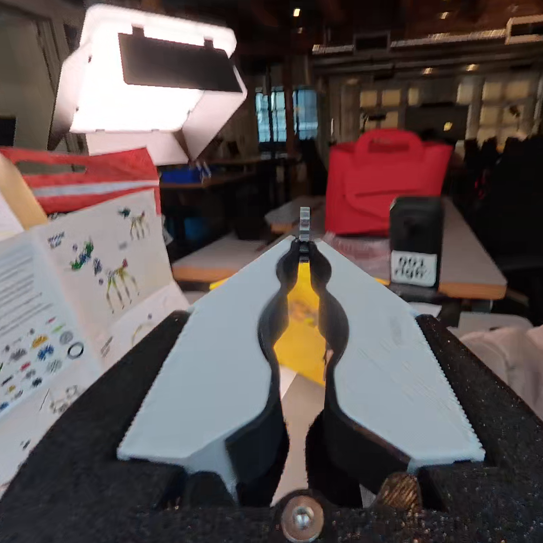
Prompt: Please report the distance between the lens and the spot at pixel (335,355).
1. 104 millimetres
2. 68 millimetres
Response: 1

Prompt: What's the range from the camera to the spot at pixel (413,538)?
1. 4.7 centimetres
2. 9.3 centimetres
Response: 1

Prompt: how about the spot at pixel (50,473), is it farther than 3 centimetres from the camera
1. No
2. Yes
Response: 2

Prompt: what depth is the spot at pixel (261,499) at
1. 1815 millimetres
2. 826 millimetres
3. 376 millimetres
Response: 3

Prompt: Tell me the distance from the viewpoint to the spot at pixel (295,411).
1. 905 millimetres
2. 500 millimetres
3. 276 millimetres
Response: 2

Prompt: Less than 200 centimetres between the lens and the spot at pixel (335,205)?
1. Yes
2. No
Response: 1

